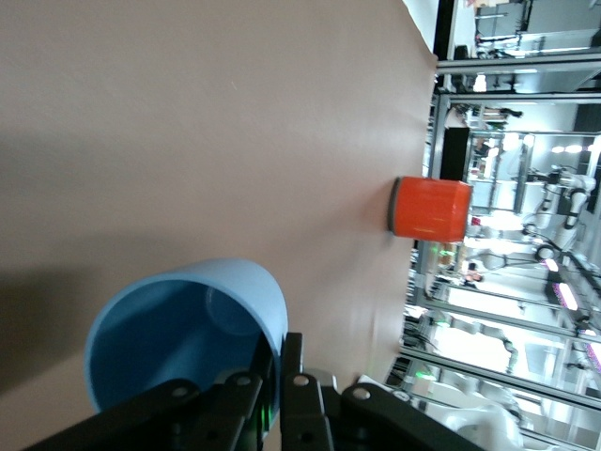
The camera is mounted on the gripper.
<question>Tell me the distance from the viewpoint to the cup located at (193, 324). Answer in centimetres. Just the number.</question>
<answer>22.0</answer>
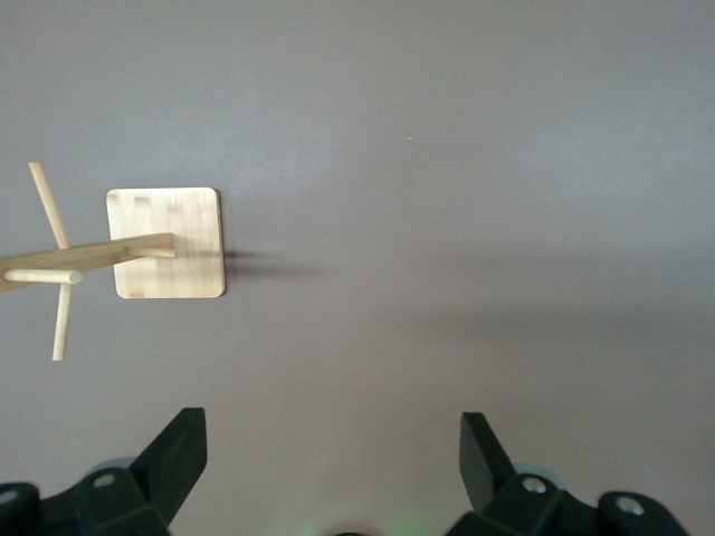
<question>Tell me the distance from the viewpoint to the table located at (333, 452). Answer in centimetres. Just the number.</question>
<answer>68.7</answer>
